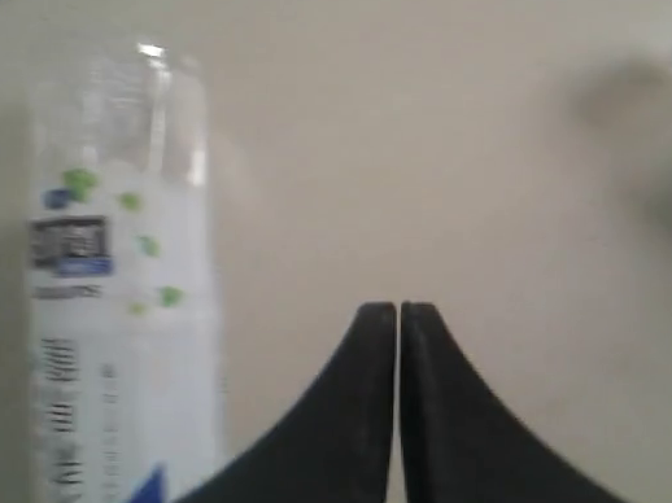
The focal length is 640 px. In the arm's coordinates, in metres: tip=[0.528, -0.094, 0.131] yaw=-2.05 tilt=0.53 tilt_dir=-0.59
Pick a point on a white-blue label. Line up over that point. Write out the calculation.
White-blue label: at (117, 288)
Spot straight below the gripper: (377, 315)
Gap right in the image ≈ -0.085 m
Gap up in the image ≈ 0.011 m
Image right, in the arm's axes = (cos(yaw), sin(yaw)) = (cos(-2.05), sin(-2.05)) = (-0.461, -0.887)
Image up, in the arm's axes = (-sin(yaw), cos(yaw)) = (0.887, -0.461)
Move = gap right × image right + gap up × image up = -0.085 × (-0.461, -0.887) + 0.011 × (0.887, -0.461) = (0.049, 0.070) m
Target = tip + move = (0.528, -0.094) + (0.049, 0.070) = (0.577, -0.024) m
Distance to move = √(0.049² + 0.070²) = 0.085 m
Lined up before moving (within 0.02 m)? 0.085 ≥ 0.02, so no
